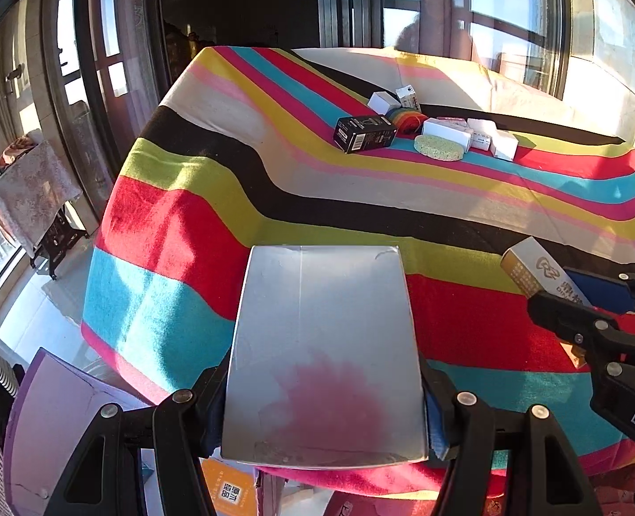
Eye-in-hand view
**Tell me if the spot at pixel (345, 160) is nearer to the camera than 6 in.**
no

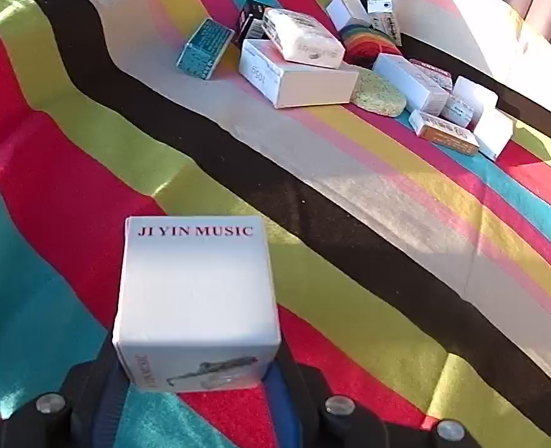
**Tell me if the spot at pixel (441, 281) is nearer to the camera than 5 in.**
no

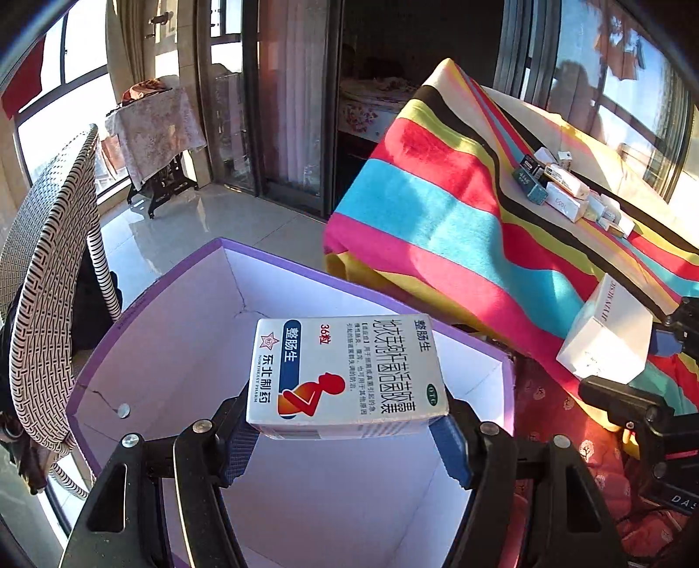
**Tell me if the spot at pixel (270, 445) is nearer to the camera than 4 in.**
no

